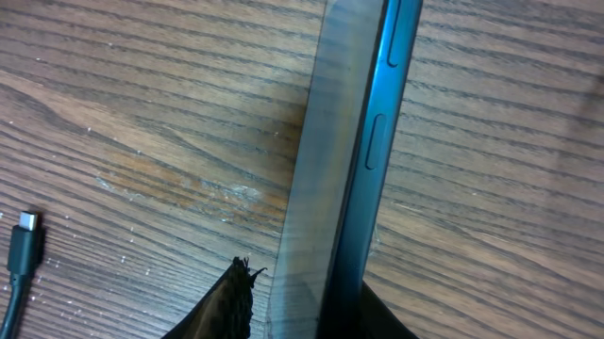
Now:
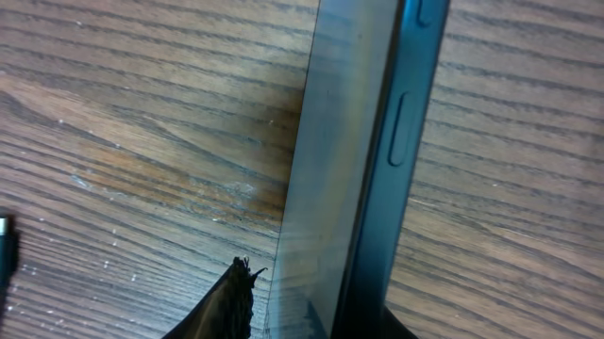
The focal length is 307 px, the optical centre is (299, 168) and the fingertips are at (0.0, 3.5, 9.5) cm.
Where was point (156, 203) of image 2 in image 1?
[171, 204]
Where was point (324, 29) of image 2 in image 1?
[324, 55]
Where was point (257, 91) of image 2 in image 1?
[264, 106]
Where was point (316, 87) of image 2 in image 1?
[316, 104]
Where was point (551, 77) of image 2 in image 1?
[522, 100]
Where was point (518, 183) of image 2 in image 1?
[495, 192]
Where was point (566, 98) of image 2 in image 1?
[535, 118]
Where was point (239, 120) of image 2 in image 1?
[248, 131]
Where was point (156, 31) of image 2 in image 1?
[177, 52]
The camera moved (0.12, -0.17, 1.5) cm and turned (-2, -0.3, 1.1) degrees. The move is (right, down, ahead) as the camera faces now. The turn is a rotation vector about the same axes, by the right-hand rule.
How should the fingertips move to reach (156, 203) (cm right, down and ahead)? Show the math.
Match in image 1: (171, 204)
Lens distortion: small
Corrected for the turn = (171, 204) rotated by (2, 0.3, -1.1) degrees = (174, 196)
Parallax in x = 174 − 156 = 18 px
Pixels from centre = 174 − 299 = -125 px
Depth = (focal length × move right − pixels from centre × move ahead) / parallax = (307 × 0.12 − (-125) × 1.5) / 18 = (36.84 − (-187.5)) / 18 = 224.34 / 18 = 12.5 cm
Right of the camera = (x − centre x) × depth / focal length = (156 − 299) × 12.5 / 307 = -5.8 cm
Down from the camera = (y − centre y) × depth / focal length = (203 − 168) × 12.5 / 307 = 1.4 cm
From the fingertips = (right, down, depth) − fingertips = (-5.8, 1.4, 12.5) − (0.0, 3.5, 9.5) = (-5.8, -2.1, 3.0) cm
Would the fingertips close on that exact spot? no
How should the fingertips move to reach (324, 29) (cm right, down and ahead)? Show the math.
Match in image 1: (324, 55)
Lens distortion: small
Corrected for the turn = (324, 55) rotated by (2, 0.3, -1.1) degrees = (324, 42)
Parallax in y = 42 − 29 = 13 px
Pixels from centre = 42 − 168 = -126 px
Depth = (focal length × move down − pixels from centre × move ahead) / parallax = (307 × (-0.17) − (-126) × 1.5) / 13 = (-52.19 − (-189)) / 13 = 136.81 / 13 = 10.5 cm
Right of the camera = (x − centre x) × depth / focal length = (324 − 299) × 10.5 / 307 = 0.9 cm
Down from the camera = (y − centre y) × depth / focal length = (29 − 168) × 10.5 / 307 = -4.8 cm
From the fingertips = (right, down, depth) − fingertips = (0.9, -4.8, 10.5) − (0.0, 3.5, 9.5) = (0.9, -8.3, 1.0) cm
Would the fingertips close on that exact spot? no
